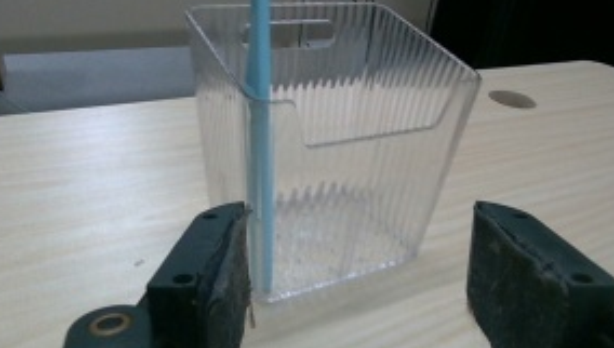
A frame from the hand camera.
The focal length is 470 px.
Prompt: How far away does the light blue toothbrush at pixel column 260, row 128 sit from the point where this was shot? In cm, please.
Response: About 17.0 cm.

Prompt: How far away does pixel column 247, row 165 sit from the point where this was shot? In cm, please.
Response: About 18.2 cm.

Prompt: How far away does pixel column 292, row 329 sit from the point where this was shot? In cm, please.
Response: About 20.8 cm.

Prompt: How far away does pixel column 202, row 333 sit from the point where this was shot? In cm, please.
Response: About 7.0 cm.

